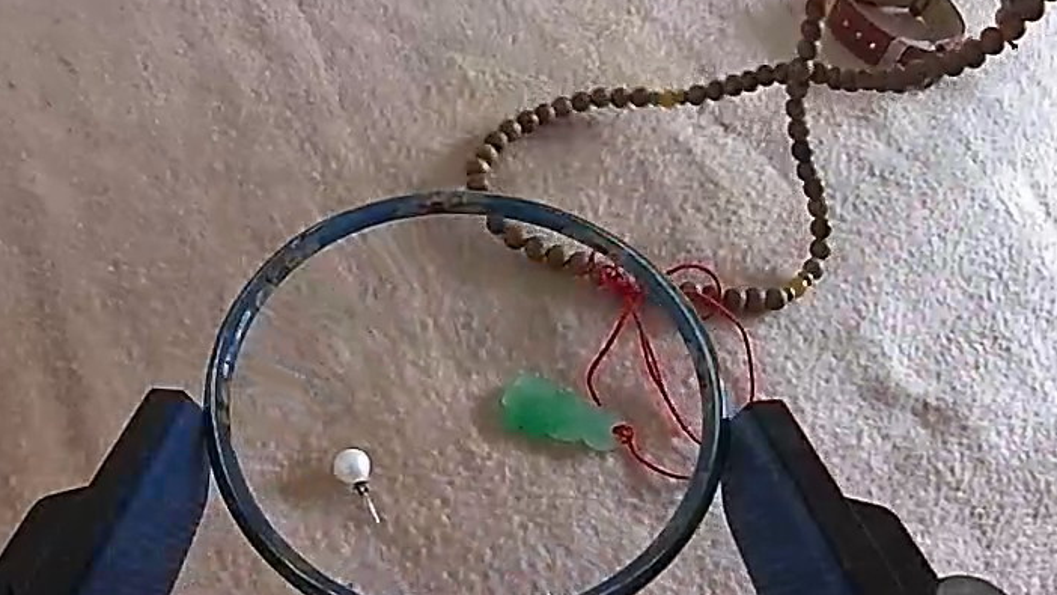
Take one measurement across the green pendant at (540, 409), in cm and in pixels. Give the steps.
True size ≈ 3.1 cm
Opposite edges: (498, 399), (615, 428)
Size in pixels = √((615 - 498)² + (428 - 399)²) = 121 px
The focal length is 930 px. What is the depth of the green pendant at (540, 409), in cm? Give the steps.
Distance from the camera = focal length · true size / size in pixels = 930 · 3.1 / 121 = 23.8 cm
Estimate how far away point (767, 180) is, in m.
0.289
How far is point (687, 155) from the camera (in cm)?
28.9
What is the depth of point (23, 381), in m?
0.211
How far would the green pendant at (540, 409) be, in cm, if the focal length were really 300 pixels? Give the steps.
Distance from the camera = focal length · true size / size in pixels = 300 · 3.1 / 121 = 7.7 cm
